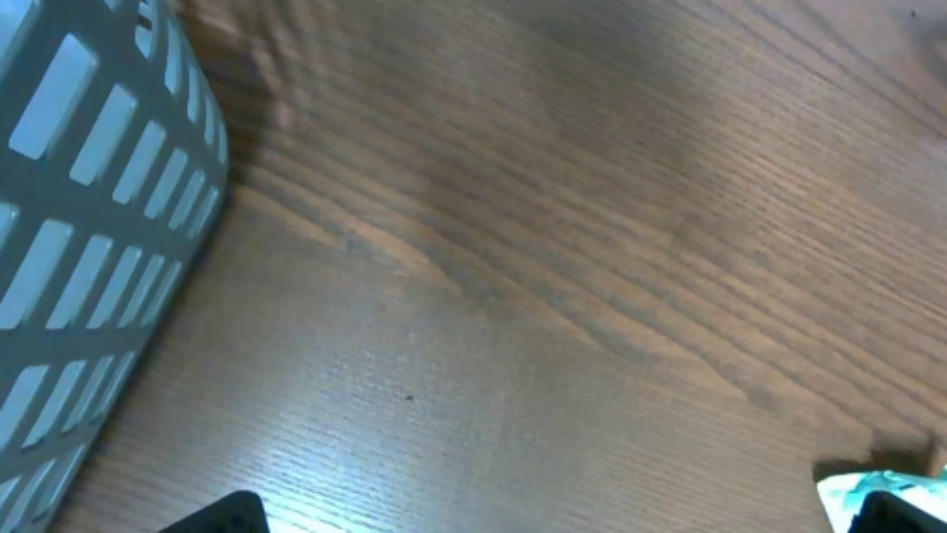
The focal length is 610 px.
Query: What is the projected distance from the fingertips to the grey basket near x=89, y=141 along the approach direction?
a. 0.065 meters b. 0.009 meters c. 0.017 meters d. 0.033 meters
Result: a.
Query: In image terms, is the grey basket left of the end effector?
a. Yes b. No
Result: a.
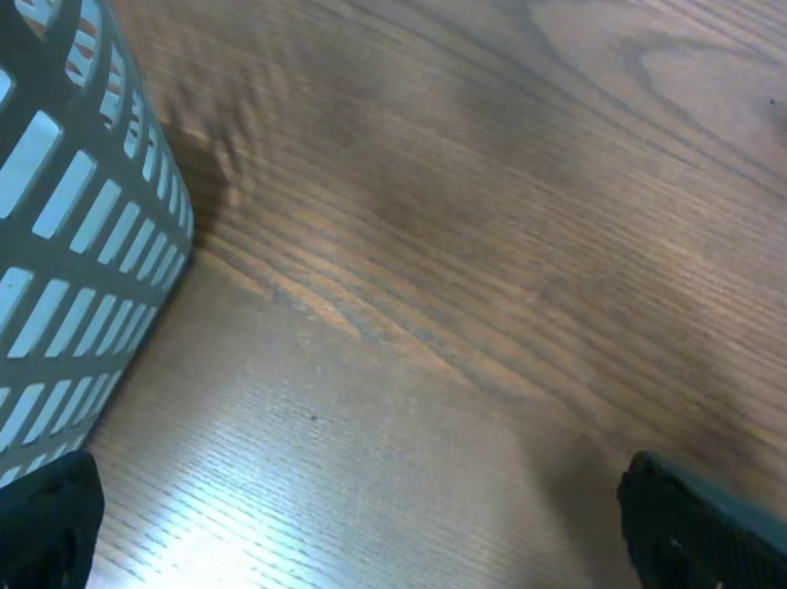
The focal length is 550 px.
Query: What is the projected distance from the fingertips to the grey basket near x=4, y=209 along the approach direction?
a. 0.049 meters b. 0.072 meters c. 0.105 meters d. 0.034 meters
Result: a.
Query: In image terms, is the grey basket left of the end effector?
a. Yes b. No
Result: a.
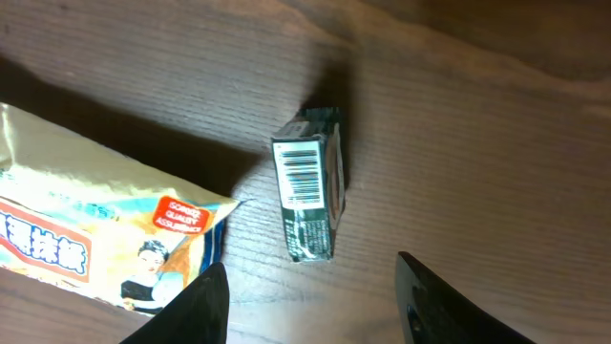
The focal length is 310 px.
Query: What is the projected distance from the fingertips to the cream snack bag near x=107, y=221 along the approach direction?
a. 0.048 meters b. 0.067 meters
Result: b.
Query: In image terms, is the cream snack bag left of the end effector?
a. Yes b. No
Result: a.
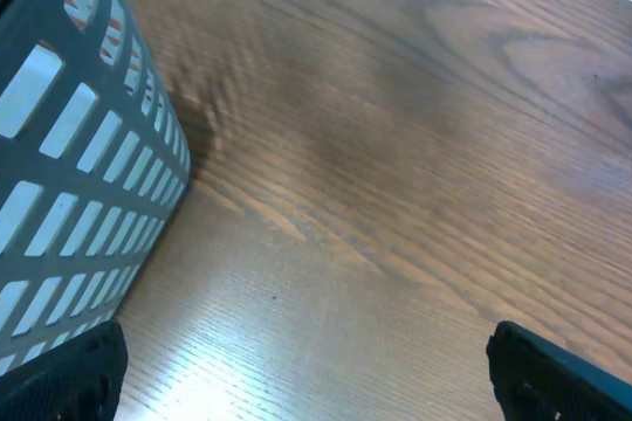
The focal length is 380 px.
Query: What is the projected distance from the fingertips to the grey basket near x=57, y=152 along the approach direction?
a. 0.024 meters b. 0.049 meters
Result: b.
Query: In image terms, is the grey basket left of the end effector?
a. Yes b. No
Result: a.
